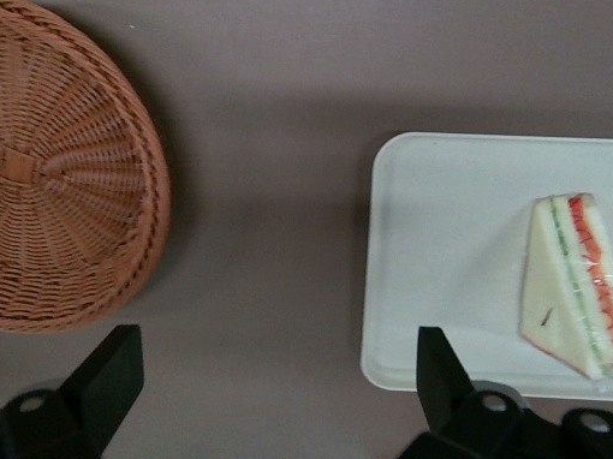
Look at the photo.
I want to know the distance between the gripper fingertips and the tray at (447, 249). Tell me briefly. Roughly 29.6cm.
vertical offset, wrist-cam image, gripper line to the reddish-brown basket at (28, 164)
Tell me briefly. Estimate: 2.6cm up.
Does the reddish-brown basket at (28, 164) lie on the left-hand or right-hand side of the gripper? Tell me briefly. I'm going with left.
After going 19cm forward, am I still short of the reddish-brown basket at (28, 164)? Reply YES or NO. YES.
